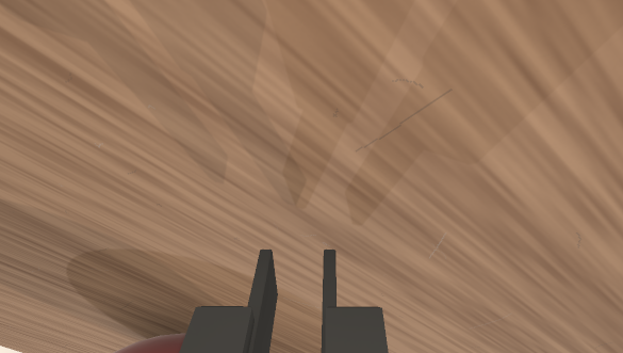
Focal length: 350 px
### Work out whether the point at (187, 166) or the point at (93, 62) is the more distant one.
The point at (187, 166).

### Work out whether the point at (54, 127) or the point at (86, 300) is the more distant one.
The point at (86, 300).

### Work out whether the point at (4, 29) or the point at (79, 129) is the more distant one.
The point at (79, 129).

